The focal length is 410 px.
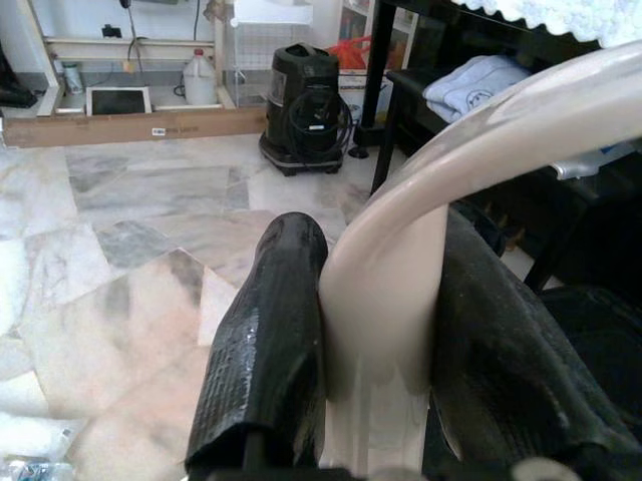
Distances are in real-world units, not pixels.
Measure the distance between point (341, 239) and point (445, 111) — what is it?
1.060 meters

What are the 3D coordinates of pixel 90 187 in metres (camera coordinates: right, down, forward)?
(-0.810, -0.164, 1.396)

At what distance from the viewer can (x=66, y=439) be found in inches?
28.98

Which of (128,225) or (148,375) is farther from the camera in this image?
(128,225)

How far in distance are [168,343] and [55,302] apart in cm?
32.2

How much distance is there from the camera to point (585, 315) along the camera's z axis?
32.93 inches

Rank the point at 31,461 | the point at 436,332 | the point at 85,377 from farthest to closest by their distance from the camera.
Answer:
the point at 85,377
the point at 31,461
the point at 436,332

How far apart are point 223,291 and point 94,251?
408 millimetres

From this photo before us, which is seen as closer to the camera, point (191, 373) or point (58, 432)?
point (58, 432)

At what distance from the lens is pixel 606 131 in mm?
60

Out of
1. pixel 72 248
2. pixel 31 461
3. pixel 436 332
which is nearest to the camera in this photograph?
pixel 436 332

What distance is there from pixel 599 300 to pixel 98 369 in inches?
43.52

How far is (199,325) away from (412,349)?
1004 millimetres

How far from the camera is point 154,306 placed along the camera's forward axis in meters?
1.028

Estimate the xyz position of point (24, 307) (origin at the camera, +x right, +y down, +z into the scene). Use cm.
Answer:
(-73.3, 17.7, 98.3)

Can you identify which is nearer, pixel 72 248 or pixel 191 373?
pixel 191 373

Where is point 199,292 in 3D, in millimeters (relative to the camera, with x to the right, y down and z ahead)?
(-333, 153, 1080)

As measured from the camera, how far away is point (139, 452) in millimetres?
761

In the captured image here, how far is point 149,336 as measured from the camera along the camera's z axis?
37.65 inches

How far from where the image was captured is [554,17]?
2.709 feet

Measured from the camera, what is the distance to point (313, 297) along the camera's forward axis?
6.8cm

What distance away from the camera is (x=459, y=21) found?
43.51 inches

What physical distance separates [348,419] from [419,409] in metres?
0.014
